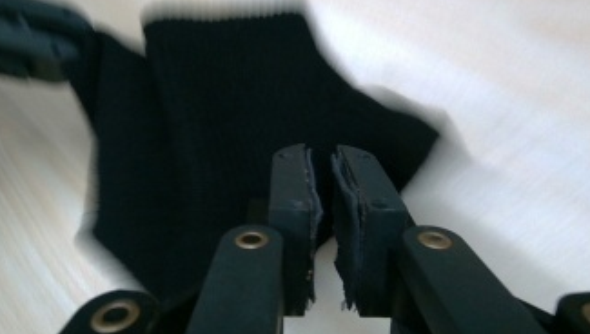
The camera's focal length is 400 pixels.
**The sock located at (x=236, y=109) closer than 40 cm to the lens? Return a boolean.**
True

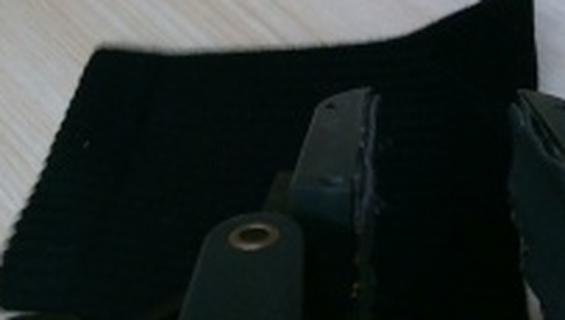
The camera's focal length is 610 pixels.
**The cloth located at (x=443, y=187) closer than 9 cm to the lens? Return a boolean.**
False

